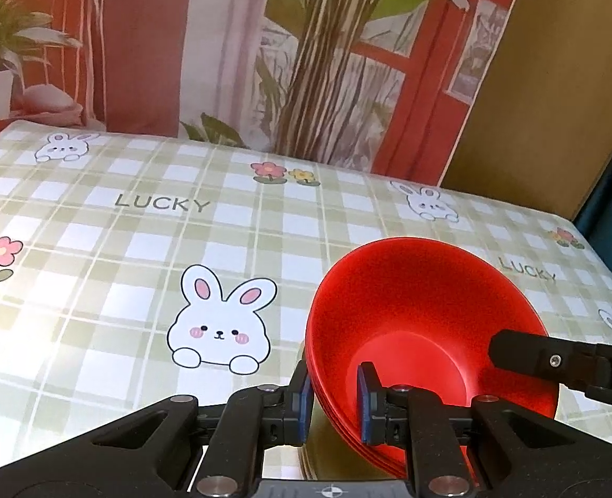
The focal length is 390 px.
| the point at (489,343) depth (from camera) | 7.2 in |
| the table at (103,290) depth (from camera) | 9.9 in |
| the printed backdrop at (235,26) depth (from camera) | 15.1 in |
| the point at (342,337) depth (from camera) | 7.0 in |
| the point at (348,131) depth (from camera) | 19.0 in |
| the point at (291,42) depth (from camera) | 15.8 in |
